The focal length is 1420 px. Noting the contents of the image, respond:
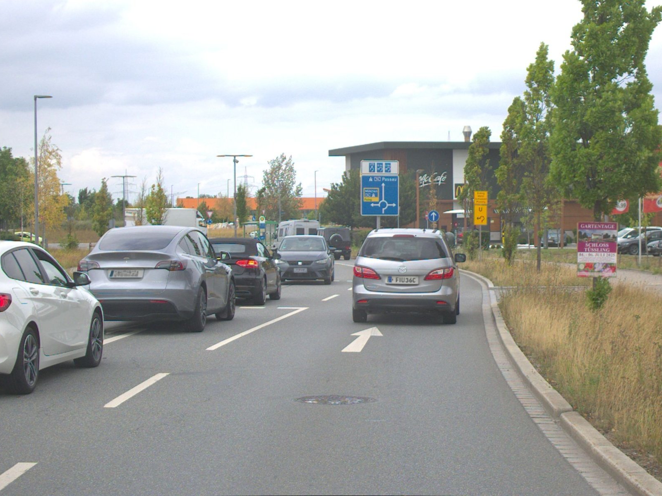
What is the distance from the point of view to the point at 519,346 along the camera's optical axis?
18.2 metres

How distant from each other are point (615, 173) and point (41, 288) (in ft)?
35.5

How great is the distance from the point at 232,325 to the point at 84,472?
46.6 feet

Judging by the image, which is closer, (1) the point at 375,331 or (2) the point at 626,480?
(2) the point at 626,480

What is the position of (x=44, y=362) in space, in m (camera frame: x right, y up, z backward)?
(-2.66, -1.06, -13.16)

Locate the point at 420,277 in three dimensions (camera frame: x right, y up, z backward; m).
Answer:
(1.42, -0.47, -22.63)

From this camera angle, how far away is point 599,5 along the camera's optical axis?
21830 millimetres

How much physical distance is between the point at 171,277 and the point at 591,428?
11.0 m

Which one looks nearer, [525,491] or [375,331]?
[525,491]

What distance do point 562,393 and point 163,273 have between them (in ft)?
30.3

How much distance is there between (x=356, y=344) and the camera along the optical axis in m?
19.4

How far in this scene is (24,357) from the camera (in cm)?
1269

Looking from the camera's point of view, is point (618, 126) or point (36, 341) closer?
point (36, 341)

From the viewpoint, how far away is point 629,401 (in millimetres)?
11455

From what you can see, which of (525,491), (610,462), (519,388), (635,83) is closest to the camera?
(525,491)

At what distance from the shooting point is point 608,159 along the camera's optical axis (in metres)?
21.4

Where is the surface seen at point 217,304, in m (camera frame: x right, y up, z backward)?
(-1.73, -0.86, -21.53)

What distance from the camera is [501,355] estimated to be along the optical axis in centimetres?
1779

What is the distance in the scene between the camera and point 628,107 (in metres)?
21.2

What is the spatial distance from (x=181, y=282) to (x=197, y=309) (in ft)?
1.56

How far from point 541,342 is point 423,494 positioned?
944 cm

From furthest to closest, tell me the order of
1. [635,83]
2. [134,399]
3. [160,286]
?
[635,83] → [160,286] → [134,399]

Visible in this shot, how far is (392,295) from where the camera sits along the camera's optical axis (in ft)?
74.4
